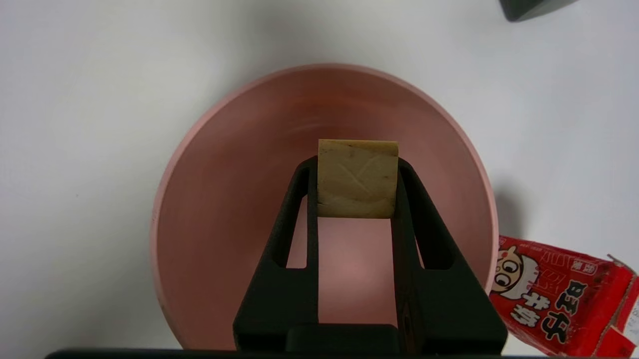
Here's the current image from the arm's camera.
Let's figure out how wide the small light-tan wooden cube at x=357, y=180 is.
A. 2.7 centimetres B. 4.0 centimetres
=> A
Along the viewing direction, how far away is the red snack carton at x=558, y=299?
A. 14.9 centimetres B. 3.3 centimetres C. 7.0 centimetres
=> A
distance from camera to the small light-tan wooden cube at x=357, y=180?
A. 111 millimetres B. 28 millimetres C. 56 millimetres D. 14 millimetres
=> A
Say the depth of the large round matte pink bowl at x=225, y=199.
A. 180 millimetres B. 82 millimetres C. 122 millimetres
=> A
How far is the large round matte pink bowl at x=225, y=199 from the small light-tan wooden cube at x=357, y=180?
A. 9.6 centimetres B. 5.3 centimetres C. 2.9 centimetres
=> A
